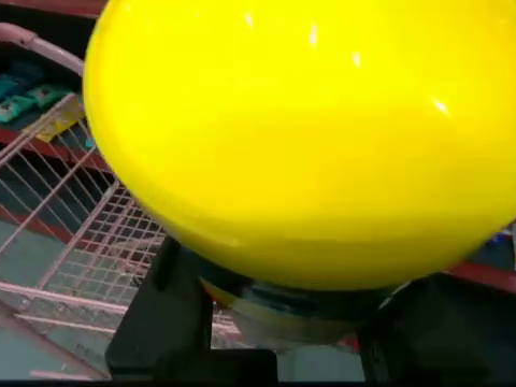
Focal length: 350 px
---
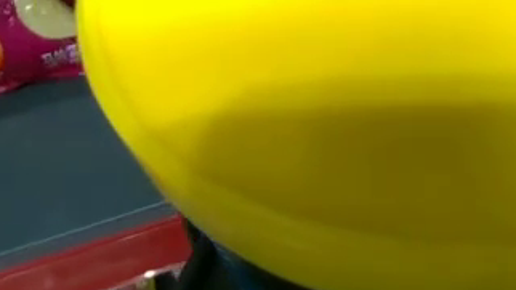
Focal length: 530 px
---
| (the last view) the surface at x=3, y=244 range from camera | 14.0 in. |
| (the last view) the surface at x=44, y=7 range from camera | 17.2 in. |
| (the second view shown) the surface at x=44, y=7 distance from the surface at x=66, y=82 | 2.5 in. |
